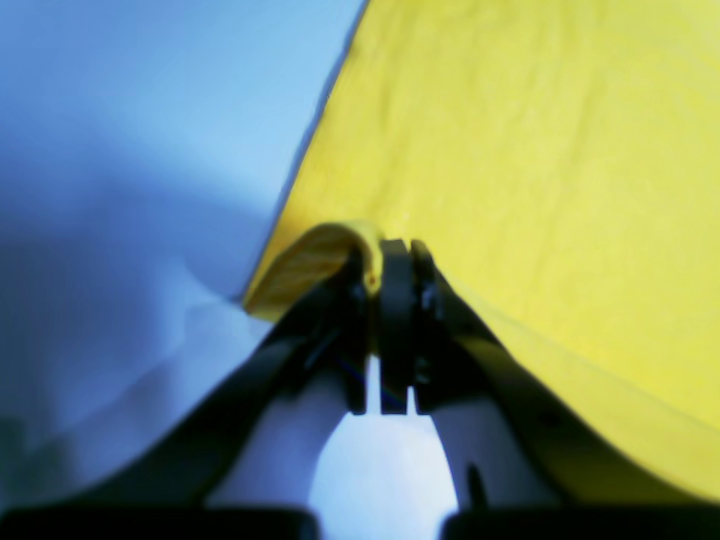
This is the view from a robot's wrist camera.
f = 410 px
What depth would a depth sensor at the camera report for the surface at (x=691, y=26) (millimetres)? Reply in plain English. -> The distance from the camera to the surface at (x=691, y=26) is 310 mm.
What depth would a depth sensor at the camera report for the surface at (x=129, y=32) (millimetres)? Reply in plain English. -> The distance from the camera to the surface at (x=129, y=32) is 212 mm.
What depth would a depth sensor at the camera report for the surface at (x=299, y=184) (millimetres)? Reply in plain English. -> The distance from the camera to the surface at (x=299, y=184) is 207 mm.
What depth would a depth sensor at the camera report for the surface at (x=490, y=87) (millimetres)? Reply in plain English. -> The distance from the camera to the surface at (x=490, y=87) is 250 mm.
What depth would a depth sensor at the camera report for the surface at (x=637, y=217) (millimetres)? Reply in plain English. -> The distance from the camera to the surface at (x=637, y=217) is 253 mm.
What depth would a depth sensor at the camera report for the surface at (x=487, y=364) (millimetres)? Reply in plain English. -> The distance from the camera to the surface at (x=487, y=364) is 71 mm.
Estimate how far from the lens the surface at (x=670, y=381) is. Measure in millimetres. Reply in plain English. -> Measured from the camera, the surface at (x=670, y=381) is 229 mm away.
